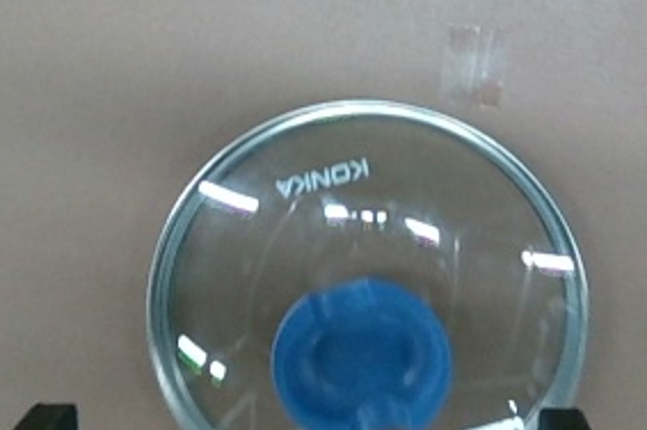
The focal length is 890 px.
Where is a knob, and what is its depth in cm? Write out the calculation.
Location: (355, 367)
Endpoints: (276, 383), (449, 341)
Size in the image = √((449 - 276)² + (383 - 341)²) = 178 px
Actual size ≈ 6.1 cm
Distance from the camera = focal length × actual size / size in the image = 890 × 6.1 / 178 = 30.5 cm
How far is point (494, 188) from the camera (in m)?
0.343
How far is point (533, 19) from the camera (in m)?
0.338
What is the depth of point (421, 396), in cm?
30.3
